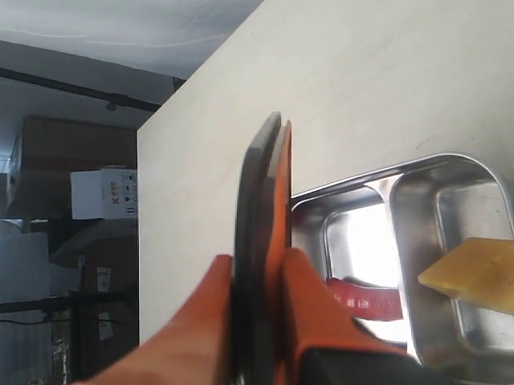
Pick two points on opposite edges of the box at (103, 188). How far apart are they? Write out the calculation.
Real size ≈ 19.6 cm
Opposite edges: (103, 168), (104, 218)
Size in the image = √((104 - 103)² + (218 - 168)²) = 50 px
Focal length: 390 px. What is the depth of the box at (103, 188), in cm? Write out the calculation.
Depth = focal length · real size / size in the image = 390 · 19.6 / 50 = 152.9 cm
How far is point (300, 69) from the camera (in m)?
0.48
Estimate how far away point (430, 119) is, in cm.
33.7
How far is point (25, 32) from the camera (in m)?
0.72
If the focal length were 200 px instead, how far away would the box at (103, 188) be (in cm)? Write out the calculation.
Depth = focal length · real size / size in the image = 200 · 19.6 / 50 = 78.4 cm
